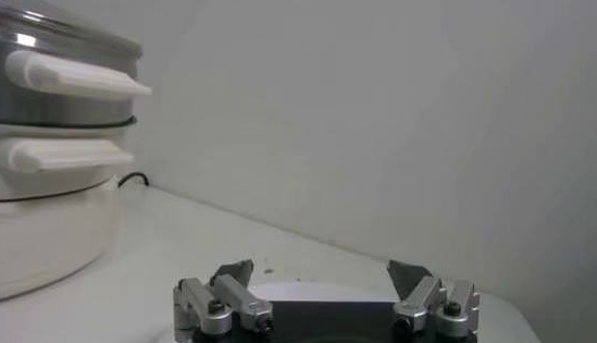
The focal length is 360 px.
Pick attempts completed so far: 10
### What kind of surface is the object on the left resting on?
It is resting on a plain white surface.

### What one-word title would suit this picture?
Gripper

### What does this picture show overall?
A two-fingered metal gripper faces a pale wall, with a stacked, rounded appliance with white handles on the left.

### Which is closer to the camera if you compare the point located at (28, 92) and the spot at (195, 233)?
point located at (28, 92)

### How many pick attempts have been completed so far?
10 pick attempts have been completed so far.

